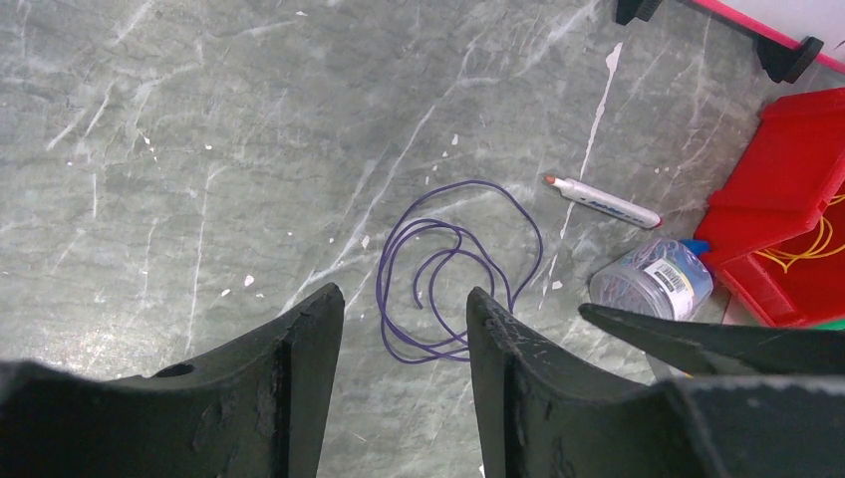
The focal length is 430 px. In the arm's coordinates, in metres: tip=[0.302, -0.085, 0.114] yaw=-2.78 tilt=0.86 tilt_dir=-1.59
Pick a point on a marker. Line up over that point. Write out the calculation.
Marker: pixel (576, 191)
Where the gripper would land: (337, 252)
Offset right in the picture ≈ 0.159 m
Offset up in the picture ≈ 0.037 m
Picture right, in the arm's axes = (cos(yaw), sin(yaw)) = (cos(-2.78), sin(-2.78)) = (-0.935, -0.354)
Picture up, in the arm's axes = (-sin(yaw), cos(yaw)) = (0.354, -0.935)
Move = offset right × picture right + offset up × picture up = 0.159 × (-0.935, -0.354) + 0.037 × (0.354, -0.935) = (-0.136, -0.091) m
Target = tip + move = (0.302, -0.085) + (-0.136, -0.091) = (0.166, -0.176) m
Distance to move = √((-0.136)² + (-0.091)²) = 0.164 m
Already lined up (within 0.02 m)? 0.164 ≥ 0.02, so no
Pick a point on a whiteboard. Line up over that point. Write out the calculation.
Whiteboard: pixel (787, 20)
Where the gripper would land: (337, 252)
Offset right in the picture ≈ 0.307 m
Offset up in the picture ≈ 0.158 m
Picture right, in the arm's axes = (cos(yaw), sin(yaw)) = (cos(-2.78), sin(-2.78)) = (-0.935, -0.354)
Picture up, in the arm's axes = (-sin(yaw), cos(yaw)) = (0.354, -0.935)
Move = offset right × picture right + offset up × picture up = 0.307 × (-0.935, -0.354) + 0.158 × (0.354, -0.935) = (-0.231, -0.256) m
Target = tip + move = (0.302, -0.085) + (-0.231, -0.256) = (0.071, -0.341) m
Distance to move = √((-0.231)² + (-0.256)²) = 0.345 m
Already lined up (within 0.02 m)? 0.345 ≥ 0.02, so no
